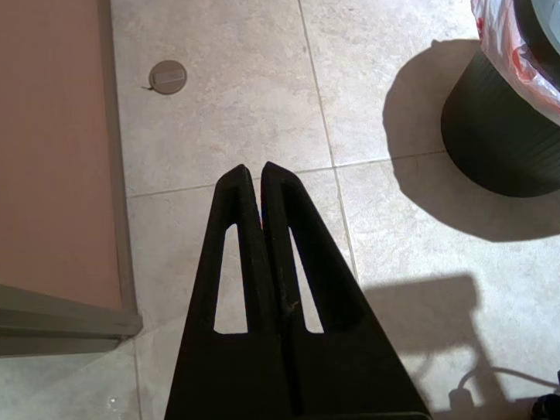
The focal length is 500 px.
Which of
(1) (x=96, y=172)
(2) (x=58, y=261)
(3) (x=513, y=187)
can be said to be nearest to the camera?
(2) (x=58, y=261)

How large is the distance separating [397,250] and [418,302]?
0.237 feet

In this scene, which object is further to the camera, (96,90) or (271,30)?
(271,30)

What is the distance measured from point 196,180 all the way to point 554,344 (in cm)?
51.2

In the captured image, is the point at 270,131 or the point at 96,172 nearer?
the point at 96,172

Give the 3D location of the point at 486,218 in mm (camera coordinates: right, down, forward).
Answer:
(275, 11, 730)

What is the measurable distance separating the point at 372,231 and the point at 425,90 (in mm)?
240

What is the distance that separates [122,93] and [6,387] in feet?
1.47

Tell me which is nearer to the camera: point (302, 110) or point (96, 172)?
point (96, 172)

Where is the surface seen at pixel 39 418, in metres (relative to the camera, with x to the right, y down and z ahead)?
(-0.309, 0.268, 0.608)

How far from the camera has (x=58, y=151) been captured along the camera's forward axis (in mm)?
433

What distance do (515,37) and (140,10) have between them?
570 mm

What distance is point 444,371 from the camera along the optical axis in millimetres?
671

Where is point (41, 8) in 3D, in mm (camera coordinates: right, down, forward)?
(-223, -189, 440)

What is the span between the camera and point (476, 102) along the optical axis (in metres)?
0.63

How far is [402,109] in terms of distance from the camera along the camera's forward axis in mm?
777

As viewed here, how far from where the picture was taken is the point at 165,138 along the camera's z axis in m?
0.73

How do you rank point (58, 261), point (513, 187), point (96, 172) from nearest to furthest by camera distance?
1. point (58, 261)
2. point (96, 172)
3. point (513, 187)

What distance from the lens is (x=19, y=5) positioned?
385 mm

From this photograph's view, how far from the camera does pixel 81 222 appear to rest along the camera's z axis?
1.557 ft

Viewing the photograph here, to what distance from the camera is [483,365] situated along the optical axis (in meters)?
0.68

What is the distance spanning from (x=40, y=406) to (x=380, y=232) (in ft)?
1.66

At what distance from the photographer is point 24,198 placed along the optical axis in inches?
13.40
